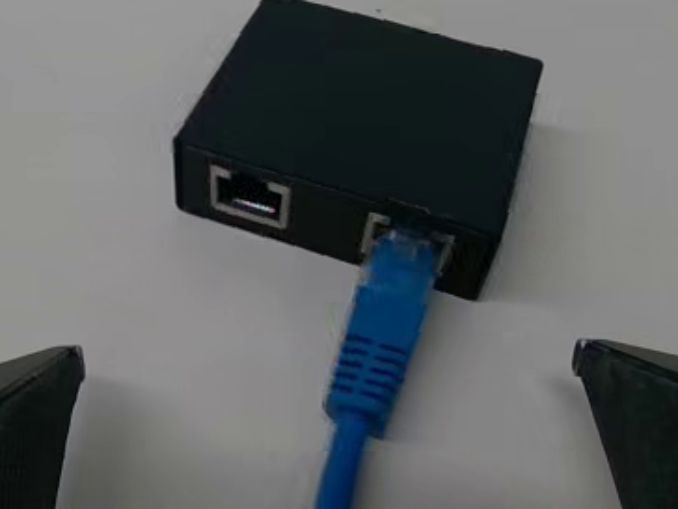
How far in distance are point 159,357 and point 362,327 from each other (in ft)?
0.109

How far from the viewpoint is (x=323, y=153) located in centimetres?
11.7

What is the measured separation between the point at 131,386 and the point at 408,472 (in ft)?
0.143

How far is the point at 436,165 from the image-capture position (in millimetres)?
118

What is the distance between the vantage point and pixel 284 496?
10.1 centimetres

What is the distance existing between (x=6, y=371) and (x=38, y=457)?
0.035 feet

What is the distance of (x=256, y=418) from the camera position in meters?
0.109

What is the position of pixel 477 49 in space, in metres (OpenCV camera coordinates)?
(0.024, -0.037, 0.138)

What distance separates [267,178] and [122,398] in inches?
1.60

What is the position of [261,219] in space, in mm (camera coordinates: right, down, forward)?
(-13, -6, 126)

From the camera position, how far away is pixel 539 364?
0.120 metres

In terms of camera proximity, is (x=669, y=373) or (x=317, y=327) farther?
(x=317, y=327)

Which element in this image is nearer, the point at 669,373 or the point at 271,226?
the point at 669,373

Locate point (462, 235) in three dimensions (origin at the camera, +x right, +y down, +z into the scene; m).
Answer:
(0.018, -0.003, 0.113)

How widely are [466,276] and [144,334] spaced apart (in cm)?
5.3

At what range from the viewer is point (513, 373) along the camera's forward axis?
0.388 ft

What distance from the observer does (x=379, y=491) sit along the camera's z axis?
104mm

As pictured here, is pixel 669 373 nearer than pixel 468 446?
Yes

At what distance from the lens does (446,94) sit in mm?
129

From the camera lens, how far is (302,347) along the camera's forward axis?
118 mm

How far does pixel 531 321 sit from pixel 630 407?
0.036 metres
